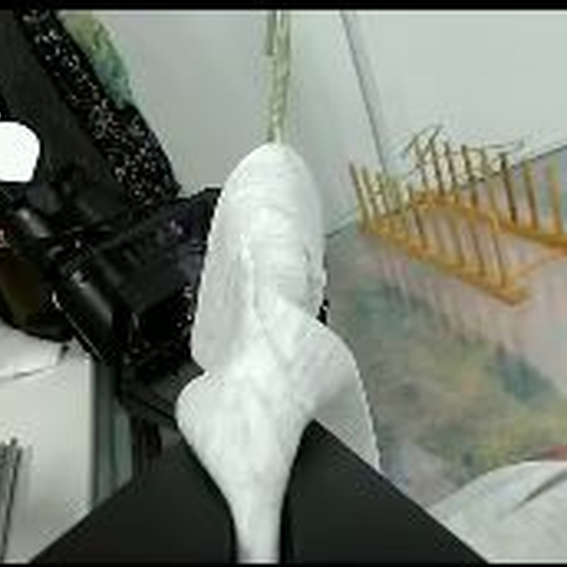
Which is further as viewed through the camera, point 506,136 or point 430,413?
point 506,136

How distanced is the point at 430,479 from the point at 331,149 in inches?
34.32

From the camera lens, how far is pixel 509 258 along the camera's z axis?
97.2 centimetres

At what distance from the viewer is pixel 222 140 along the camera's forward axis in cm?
134.4

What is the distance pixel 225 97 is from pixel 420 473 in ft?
2.840

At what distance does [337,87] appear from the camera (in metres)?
1.370

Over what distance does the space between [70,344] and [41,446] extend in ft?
0.883

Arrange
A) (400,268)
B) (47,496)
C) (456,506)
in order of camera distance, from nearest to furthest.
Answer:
(456,506) → (47,496) → (400,268)

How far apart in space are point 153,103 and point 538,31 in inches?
26.87

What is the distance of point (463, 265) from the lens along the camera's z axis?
0.993 meters

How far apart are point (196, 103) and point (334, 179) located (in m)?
0.287

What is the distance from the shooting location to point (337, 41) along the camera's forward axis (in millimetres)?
1350

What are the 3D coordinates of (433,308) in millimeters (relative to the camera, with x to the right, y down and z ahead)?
(180, 30, 917)

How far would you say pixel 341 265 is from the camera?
112.8 centimetres

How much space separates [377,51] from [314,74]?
119 mm

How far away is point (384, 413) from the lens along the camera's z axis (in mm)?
739

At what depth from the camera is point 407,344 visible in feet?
2.804

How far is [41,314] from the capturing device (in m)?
1.011

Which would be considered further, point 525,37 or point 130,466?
point 525,37

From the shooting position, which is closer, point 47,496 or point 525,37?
point 47,496

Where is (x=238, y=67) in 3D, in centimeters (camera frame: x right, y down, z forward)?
(-7.6, -36.7, 131.0)

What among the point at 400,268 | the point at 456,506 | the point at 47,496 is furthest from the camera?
the point at 400,268

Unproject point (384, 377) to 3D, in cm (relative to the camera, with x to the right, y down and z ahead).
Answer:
(10.6, 9.9, 79.9)
